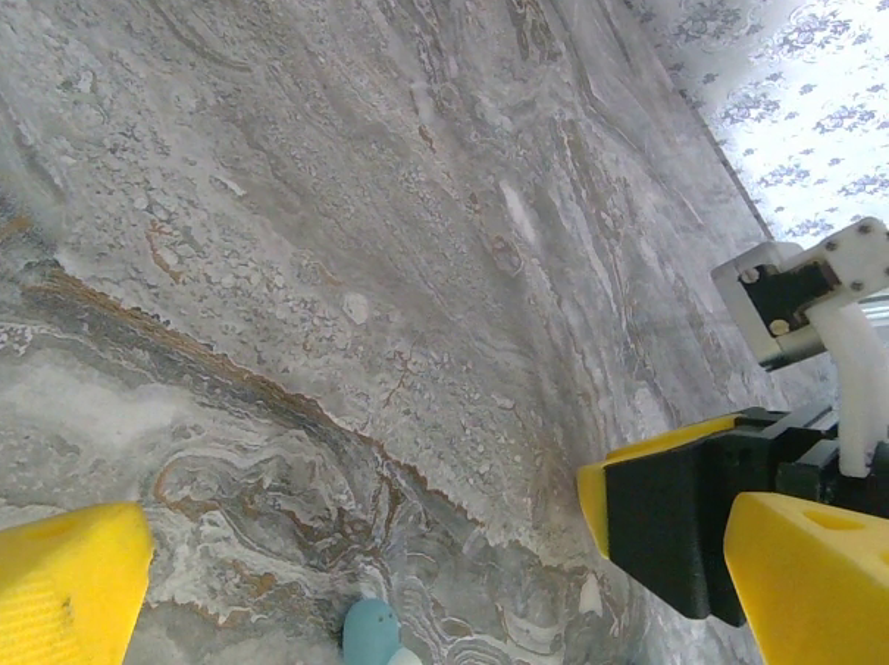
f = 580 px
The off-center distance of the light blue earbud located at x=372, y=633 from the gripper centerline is sixteen millimetres left.
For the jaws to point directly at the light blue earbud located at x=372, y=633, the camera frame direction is down.
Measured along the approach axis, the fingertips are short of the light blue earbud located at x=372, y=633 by thirty-five millimetres.
